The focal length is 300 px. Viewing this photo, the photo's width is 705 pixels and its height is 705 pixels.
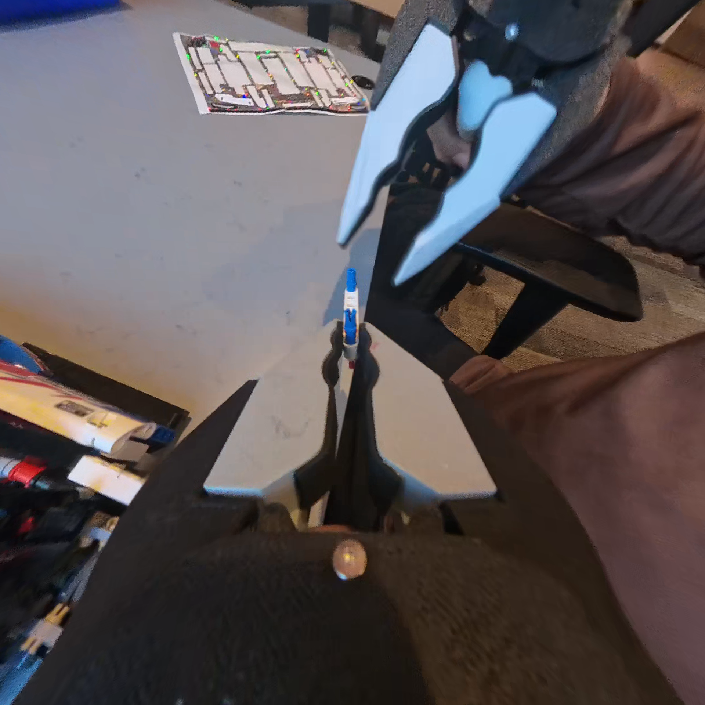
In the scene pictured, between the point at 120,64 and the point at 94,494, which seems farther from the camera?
the point at 120,64

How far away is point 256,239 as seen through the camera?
24.3cm

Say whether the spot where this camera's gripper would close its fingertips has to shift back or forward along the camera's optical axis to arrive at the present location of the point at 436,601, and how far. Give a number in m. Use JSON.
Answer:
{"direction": "back", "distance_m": 0.107}

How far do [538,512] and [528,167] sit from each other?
14.7 cm

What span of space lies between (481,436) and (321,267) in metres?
0.201

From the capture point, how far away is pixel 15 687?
11.6cm

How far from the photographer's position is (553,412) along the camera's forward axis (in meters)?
0.193

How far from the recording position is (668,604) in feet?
0.386

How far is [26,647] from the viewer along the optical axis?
9.8 cm

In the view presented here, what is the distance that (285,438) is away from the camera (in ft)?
0.249

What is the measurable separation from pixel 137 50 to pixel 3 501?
0.460 meters

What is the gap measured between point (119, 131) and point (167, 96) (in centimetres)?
7.4

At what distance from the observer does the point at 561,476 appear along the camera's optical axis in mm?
162

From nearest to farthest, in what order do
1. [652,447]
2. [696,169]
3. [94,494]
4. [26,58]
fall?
[94,494] < [652,447] < [696,169] < [26,58]

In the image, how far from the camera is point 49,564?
96 mm

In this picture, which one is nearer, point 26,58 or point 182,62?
point 26,58

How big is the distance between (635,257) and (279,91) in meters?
2.043

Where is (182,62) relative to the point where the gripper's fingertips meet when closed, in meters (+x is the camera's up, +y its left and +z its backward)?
(0.306, 0.188, -0.176)

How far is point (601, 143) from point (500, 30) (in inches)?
5.23

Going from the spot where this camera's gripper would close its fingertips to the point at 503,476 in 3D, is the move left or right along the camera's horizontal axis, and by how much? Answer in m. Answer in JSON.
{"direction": "right", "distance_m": 0.034}

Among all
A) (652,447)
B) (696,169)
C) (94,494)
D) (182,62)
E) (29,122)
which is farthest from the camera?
(182,62)

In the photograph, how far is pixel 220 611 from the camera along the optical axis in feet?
0.144

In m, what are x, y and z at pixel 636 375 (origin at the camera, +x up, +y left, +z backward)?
(-0.014, -0.176, -0.183)

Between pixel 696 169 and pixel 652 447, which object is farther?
pixel 696 169

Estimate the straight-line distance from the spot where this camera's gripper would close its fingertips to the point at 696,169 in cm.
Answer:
27.8

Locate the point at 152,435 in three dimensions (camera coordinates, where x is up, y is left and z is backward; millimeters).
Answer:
(-39, 94, -139)

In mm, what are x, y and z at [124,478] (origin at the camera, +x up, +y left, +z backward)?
(-47, 85, -110)
